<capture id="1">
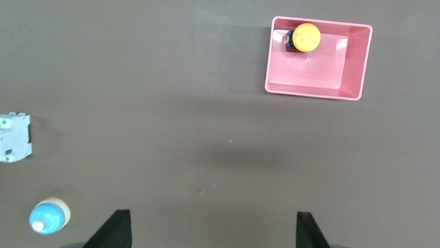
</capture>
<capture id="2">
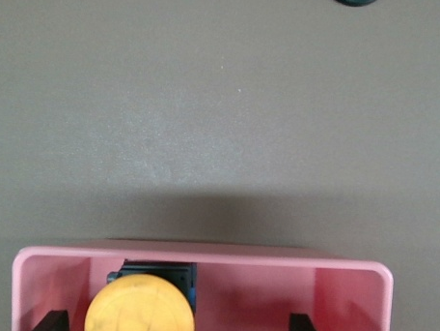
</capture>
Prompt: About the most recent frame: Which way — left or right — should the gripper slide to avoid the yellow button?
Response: right

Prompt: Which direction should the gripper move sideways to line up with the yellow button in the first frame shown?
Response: right

